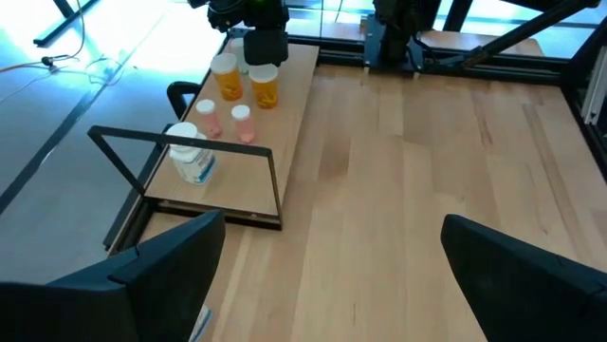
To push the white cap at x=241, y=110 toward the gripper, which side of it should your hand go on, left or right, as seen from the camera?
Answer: Left.
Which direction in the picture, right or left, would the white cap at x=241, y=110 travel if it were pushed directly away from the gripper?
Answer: Left.
